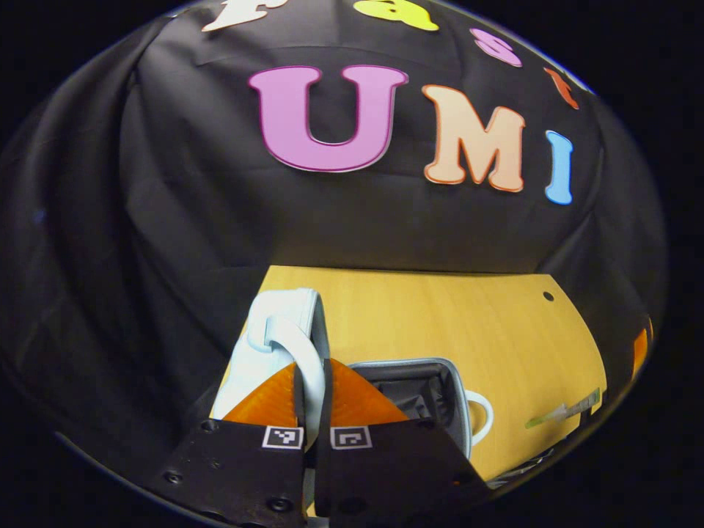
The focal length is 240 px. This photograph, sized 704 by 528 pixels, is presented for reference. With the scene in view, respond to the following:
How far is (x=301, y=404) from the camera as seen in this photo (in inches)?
3.39

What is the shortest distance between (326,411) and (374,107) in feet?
1.72

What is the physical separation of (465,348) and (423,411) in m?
0.21

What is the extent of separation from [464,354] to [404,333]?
6.23 inches

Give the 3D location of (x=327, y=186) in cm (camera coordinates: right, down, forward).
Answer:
(-5.1, -19.9, 50.2)

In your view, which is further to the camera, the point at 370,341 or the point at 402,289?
the point at 402,289

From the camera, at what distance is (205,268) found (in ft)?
2.03

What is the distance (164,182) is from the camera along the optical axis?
43.2cm

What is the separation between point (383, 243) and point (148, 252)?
0.69m

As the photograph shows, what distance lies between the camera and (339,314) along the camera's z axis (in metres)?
0.54

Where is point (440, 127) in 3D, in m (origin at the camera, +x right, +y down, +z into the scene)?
(0.209, -0.339, 0.411)

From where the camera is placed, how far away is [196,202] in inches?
19.47

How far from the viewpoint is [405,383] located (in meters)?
0.38

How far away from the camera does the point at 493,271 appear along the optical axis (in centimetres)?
69.3

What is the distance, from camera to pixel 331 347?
45.7 centimetres

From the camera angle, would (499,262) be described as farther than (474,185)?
Yes

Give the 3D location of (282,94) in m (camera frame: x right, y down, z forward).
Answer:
(-0.123, -0.397, 0.347)

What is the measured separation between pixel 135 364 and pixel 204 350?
328 millimetres

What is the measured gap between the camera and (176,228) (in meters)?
0.52

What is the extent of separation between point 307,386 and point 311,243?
20.78 inches

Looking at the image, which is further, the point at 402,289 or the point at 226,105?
the point at 402,289
